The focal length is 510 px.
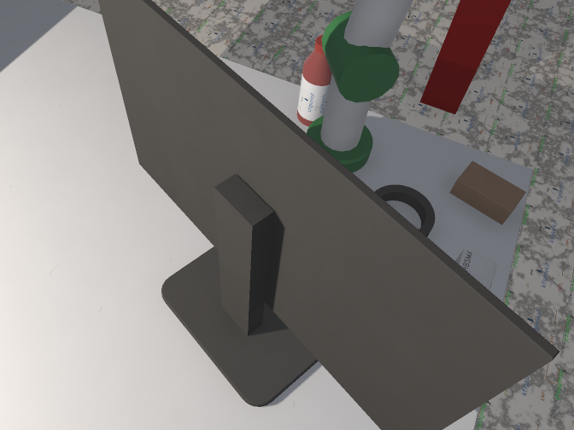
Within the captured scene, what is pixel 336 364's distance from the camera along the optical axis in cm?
55.4

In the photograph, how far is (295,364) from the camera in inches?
25.97

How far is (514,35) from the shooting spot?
255.9 cm

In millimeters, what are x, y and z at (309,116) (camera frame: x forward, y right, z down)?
(887, 38, -170)

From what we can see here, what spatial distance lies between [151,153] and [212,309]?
22.2cm

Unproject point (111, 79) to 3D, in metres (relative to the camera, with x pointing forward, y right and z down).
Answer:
(0.935, -0.323, -0.249)

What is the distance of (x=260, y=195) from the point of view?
0.470 metres

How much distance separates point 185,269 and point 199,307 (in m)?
0.062

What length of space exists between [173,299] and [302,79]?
409mm

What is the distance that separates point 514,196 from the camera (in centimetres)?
80.7

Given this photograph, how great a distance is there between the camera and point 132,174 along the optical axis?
819mm

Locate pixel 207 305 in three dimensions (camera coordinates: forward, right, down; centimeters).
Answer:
(69.4, -10.9, 12.3)

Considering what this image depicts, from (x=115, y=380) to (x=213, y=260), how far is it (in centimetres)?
20.3

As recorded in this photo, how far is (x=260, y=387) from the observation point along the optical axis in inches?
25.20

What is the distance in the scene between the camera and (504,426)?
151.4 cm

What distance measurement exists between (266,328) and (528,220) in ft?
5.110

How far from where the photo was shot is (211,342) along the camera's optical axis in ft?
2.187
